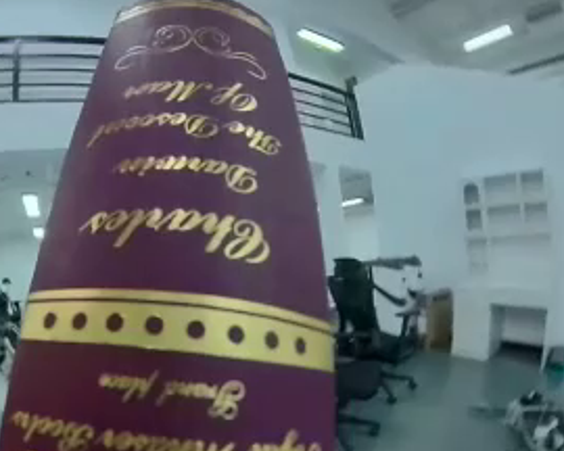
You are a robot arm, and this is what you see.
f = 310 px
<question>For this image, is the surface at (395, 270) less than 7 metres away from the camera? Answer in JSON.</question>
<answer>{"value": true}</answer>
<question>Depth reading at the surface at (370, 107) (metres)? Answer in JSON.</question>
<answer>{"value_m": 4.91}</answer>
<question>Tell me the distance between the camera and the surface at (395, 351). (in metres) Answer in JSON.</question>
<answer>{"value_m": 2.64}</answer>
